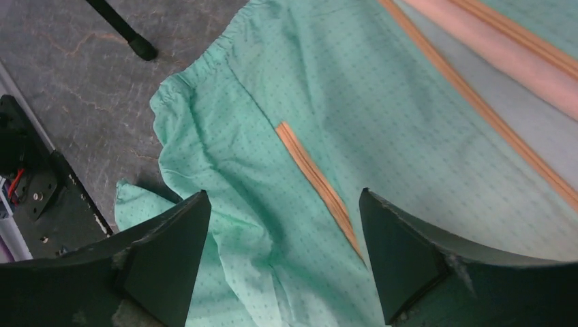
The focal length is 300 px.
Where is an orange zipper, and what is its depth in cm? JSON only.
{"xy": [309, 169], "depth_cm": 23.0}
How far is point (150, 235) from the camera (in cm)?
9.0
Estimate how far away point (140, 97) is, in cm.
32.1
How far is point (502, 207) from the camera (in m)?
0.179
